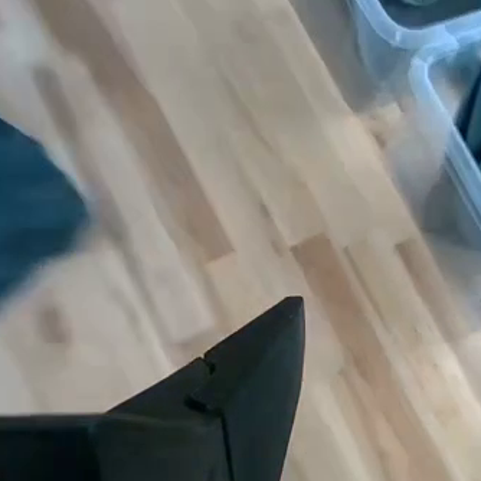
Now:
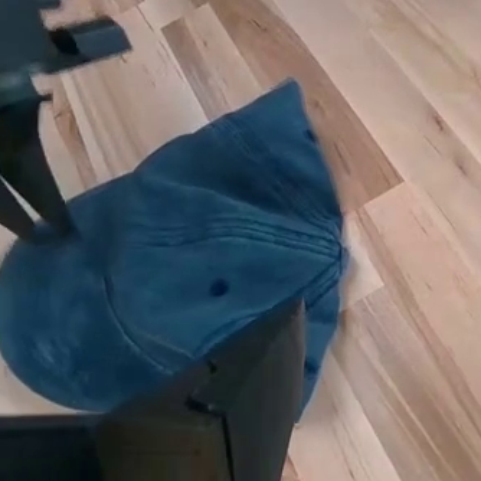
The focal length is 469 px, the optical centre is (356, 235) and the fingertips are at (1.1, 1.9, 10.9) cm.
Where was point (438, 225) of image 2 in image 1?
[257, 289]
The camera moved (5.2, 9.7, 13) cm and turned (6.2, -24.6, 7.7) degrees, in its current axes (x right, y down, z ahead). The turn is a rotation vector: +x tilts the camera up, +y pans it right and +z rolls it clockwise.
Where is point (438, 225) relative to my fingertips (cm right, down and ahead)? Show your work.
Same point in image 1: (257, 289)
Lens distortion: small
Corrected for the turn = (257, 289) rotated by (-6.2, 24.6, -7.7) degrees = (473, 342)
Parallax in y = 342 − 225 = 117 px
Pixels from centre = 342 − 235 = 107 px
Depth = (focal length × move down − pixels from centre × move ahead) ÷ parallax = (469 × 9.7 − 107 × 13) ÷ 117 = (4549.3 − 1391) ÷ 117 = 3158.3 ÷ 117 = 27.0 cm
Right of the camera = (x − centre x) × depth ÷ focal length = (438 − 356) × 27.0 ÷ 469 = 4.7 cm
Down from the camera = (y − centre y) × depth ÷ focal length = (225 − 235) × 27.0 ÷ 469 = -0.6 cm
Offset = (right, down, depth) − fingertips = (4.7, -0.6, 27.0) − (1.1, 1.9, 10.9) = (3.6, -2.5, 16.1) cm
Between the fingers? no
